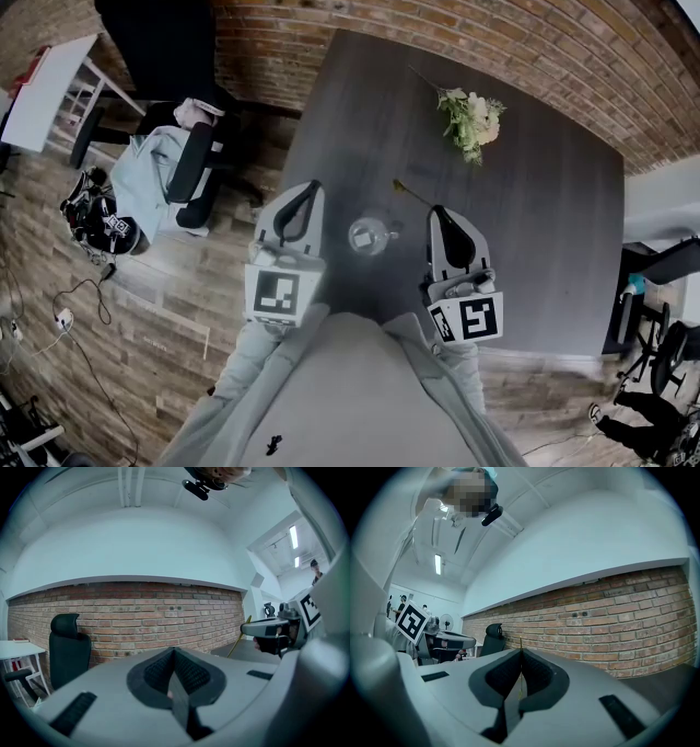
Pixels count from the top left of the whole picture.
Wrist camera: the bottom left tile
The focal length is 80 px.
Prompt: Can you estimate how far the point at [159, 632] is from the point at [114, 651]?
Options: 15 in | 9 in | 25 in
Response: 15 in

Prompt: How far is the brick wall seen at [136, 614] from me, looking through this camera?
Options: 12 in | 24 in
Response: 24 in

Prompt: Range to the point at [149, 608]?
Options: 9 in | 26 in | 15 in | 5 in
Response: 26 in

Prompt: Tell me how far into the scene the point at [220, 626] sits, measured from the camera.
Options: 10 in | 6 in | 19 in | 33 in
Response: 33 in

